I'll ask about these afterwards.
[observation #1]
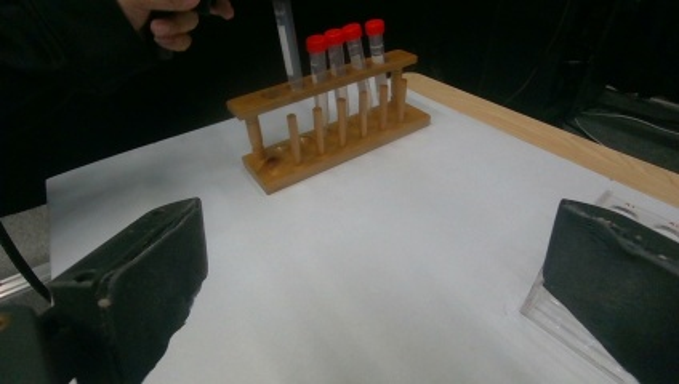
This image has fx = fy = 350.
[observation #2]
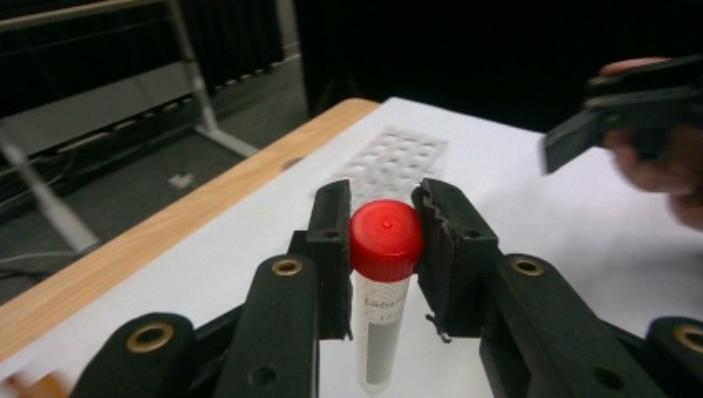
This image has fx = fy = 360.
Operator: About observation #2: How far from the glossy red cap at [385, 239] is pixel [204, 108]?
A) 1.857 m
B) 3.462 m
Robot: A) 1.857 m
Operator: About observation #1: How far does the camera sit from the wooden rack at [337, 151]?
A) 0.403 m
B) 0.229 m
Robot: A) 0.403 m
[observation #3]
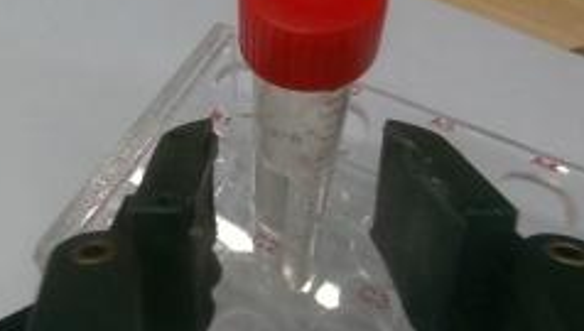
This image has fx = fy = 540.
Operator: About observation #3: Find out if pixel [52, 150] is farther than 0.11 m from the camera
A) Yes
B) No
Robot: A) Yes
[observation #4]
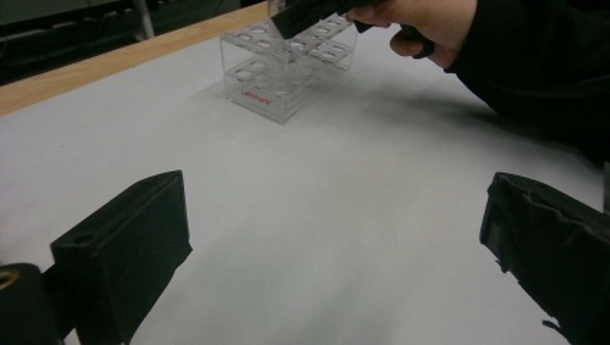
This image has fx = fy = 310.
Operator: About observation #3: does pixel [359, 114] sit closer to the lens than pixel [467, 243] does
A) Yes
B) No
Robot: B) No
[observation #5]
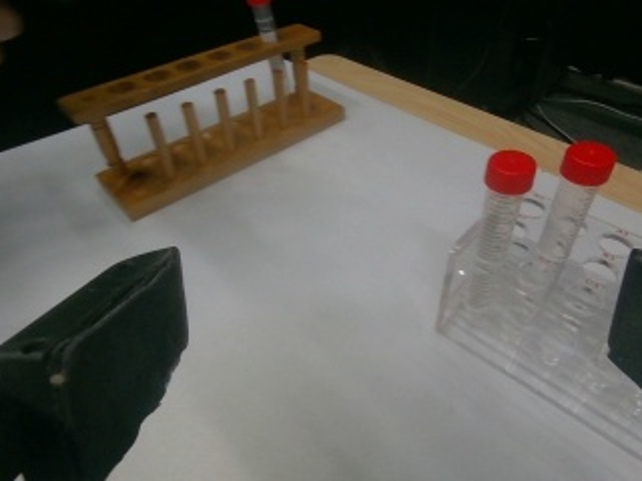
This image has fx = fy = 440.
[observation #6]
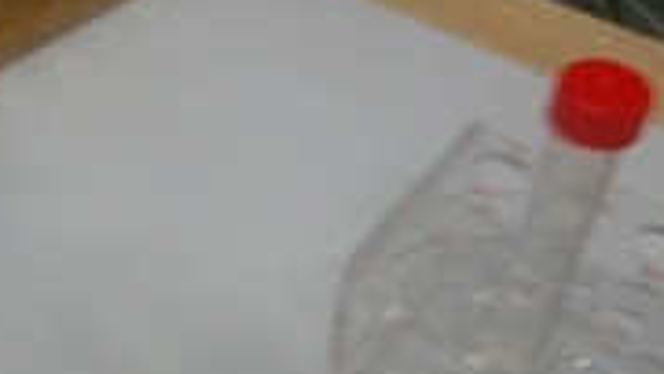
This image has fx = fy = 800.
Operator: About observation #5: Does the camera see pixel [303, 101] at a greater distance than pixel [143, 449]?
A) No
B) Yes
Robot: B) Yes
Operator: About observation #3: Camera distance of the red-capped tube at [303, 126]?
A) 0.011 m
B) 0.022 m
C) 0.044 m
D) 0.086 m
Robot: D) 0.086 m
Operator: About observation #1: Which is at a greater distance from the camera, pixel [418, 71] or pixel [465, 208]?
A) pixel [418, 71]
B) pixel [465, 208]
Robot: A) pixel [418, 71]
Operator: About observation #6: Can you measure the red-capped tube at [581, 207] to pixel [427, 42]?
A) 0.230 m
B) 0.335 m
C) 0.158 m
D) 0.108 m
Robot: A) 0.230 m
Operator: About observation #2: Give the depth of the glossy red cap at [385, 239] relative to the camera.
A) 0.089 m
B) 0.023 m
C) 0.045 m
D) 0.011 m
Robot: A) 0.089 m
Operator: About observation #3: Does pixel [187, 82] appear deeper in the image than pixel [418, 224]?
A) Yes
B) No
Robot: A) Yes
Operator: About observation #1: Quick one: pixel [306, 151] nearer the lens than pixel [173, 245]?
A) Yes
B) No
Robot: B) No
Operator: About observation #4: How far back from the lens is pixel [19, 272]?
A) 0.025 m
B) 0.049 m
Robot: B) 0.049 m
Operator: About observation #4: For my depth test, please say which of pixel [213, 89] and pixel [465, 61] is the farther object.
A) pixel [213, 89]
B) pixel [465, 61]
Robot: A) pixel [213, 89]
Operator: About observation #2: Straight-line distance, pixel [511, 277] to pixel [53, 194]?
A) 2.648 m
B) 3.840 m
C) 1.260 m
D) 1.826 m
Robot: D) 1.826 m
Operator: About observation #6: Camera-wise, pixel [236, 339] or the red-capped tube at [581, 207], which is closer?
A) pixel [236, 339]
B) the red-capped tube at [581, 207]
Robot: B) the red-capped tube at [581, 207]
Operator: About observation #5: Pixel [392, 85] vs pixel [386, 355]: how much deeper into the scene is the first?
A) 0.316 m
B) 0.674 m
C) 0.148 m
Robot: A) 0.316 m
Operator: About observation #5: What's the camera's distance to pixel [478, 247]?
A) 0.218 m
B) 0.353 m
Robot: A) 0.218 m
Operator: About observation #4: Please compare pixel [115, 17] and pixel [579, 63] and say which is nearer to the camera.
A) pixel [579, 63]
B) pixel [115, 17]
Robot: A) pixel [579, 63]
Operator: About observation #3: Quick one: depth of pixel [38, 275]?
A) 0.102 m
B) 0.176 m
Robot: B) 0.176 m
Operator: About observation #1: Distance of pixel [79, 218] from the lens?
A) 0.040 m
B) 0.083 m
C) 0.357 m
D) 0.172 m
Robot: C) 0.357 m
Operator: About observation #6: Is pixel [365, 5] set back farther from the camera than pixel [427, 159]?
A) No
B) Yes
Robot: B) Yes
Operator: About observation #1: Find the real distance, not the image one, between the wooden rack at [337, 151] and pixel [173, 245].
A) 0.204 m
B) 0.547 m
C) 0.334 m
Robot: C) 0.334 m
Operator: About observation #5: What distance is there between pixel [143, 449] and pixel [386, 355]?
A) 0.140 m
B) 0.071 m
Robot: A) 0.140 m
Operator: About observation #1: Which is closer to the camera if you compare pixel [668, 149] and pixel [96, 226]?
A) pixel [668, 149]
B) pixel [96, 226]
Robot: B) pixel [96, 226]
